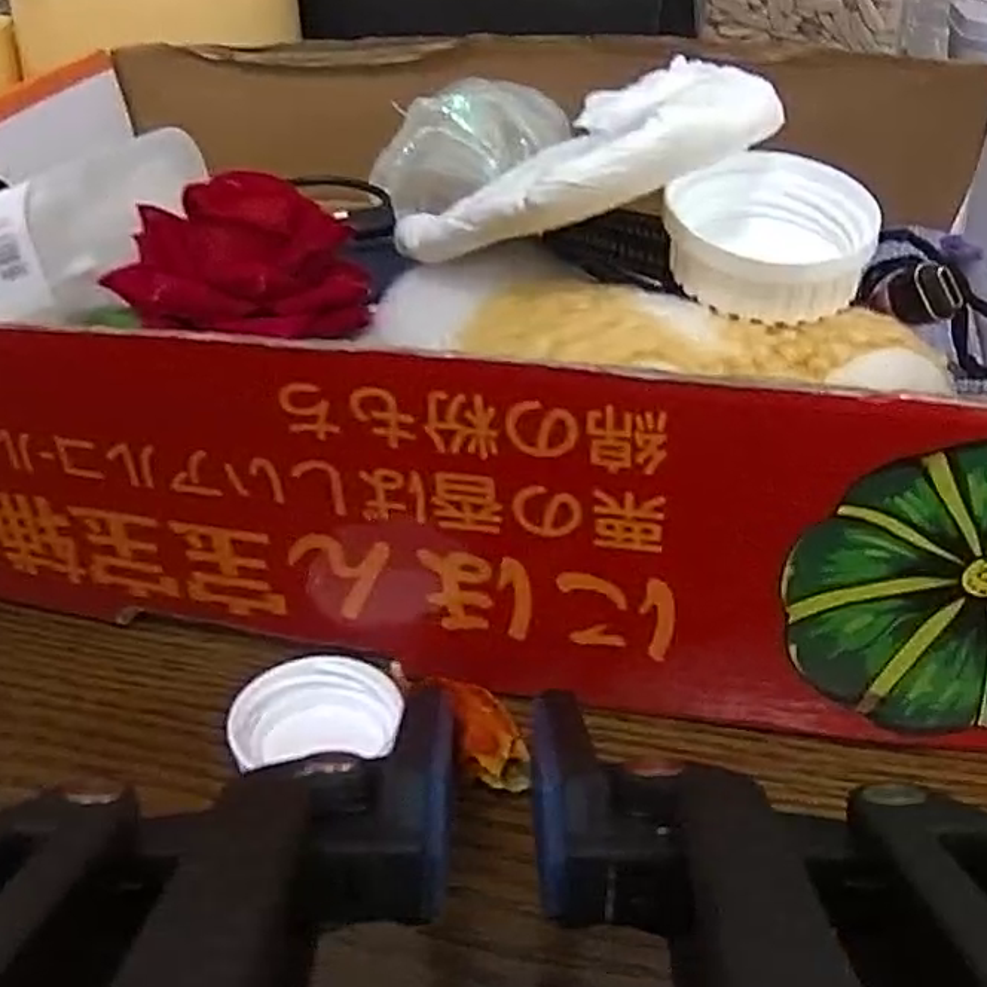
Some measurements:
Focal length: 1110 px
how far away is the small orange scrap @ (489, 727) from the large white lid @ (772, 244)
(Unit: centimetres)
Just about 9.6 cm.

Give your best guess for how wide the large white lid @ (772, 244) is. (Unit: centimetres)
Just about 3.8 cm.

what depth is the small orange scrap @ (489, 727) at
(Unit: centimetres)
Its depth is about 17.8 cm.

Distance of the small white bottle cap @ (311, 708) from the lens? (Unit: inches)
It's roughly 7.1 in from the lens.

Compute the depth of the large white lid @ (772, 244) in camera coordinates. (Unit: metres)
It's roughly 0.187 m from the lens.

